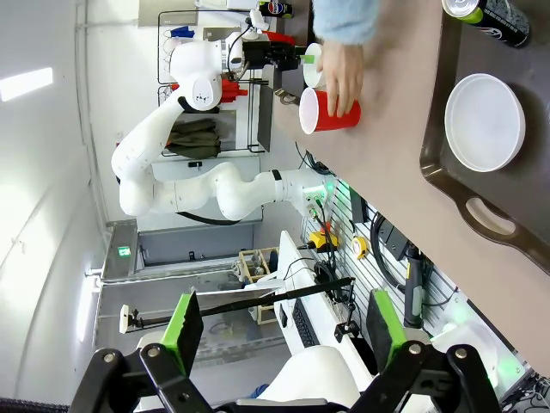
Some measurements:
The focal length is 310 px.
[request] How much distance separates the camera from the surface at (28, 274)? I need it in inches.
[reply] The depth of the surface at (28, 274) is 81.0 in.
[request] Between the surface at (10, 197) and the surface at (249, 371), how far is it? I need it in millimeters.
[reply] Measured in 3D, the distance from the surface at (249, 371) to the surface at (10, 197) is 2790 mm.
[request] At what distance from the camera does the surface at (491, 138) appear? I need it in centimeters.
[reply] The depth of the surface at (491, 138) is 31.6 cm.
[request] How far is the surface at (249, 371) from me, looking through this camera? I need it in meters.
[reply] Along the camera's viewing axis, the surface at (249, 371) is 2.917 m out.
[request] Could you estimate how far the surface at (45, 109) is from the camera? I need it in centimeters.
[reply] The surface at (45, 109) has a depth from the camera of 244.8 cm.
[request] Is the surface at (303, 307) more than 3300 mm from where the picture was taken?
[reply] No.
